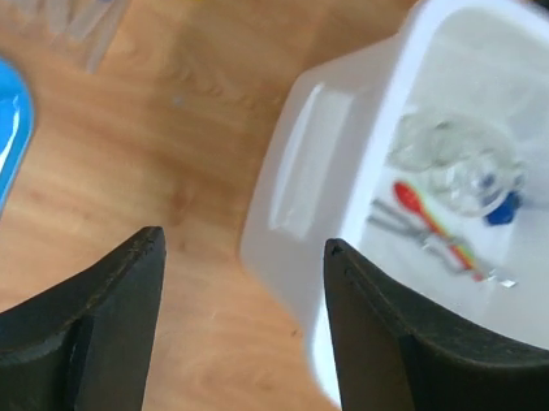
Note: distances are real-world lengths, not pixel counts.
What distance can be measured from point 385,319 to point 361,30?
390 mm

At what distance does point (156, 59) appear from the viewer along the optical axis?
1.214 feet

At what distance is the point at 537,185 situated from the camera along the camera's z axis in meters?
0.514

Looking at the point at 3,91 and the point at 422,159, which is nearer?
the point at 3,91

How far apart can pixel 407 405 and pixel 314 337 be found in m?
0.178

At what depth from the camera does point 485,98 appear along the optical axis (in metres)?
0.395

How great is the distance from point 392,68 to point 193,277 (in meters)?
0.236

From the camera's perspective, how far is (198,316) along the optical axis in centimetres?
41.2

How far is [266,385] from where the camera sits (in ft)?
1.460

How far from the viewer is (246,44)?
39.7cm

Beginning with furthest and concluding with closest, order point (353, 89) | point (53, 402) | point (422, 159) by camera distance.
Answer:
point (422, 159) → point (353, 89) → point (53, 402)

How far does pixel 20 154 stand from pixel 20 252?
0.233 feet

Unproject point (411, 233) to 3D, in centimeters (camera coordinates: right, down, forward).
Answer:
(12.7, 2.6, 48.2)

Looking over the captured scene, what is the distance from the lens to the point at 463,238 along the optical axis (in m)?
0.508

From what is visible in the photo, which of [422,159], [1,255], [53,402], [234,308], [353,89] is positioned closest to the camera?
[53,402]

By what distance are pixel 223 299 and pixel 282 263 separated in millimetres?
120

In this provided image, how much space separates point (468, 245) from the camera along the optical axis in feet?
1.677

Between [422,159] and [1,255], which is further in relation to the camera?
[422,159]

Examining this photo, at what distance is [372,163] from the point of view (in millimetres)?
245

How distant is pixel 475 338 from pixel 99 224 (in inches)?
13.02

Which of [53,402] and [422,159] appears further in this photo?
[422,159]

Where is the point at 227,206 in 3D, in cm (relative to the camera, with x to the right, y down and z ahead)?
(-3.9, 0.0, 40.9)

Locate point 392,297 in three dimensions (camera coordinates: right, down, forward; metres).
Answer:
(0.023, 0.018, 0.101)
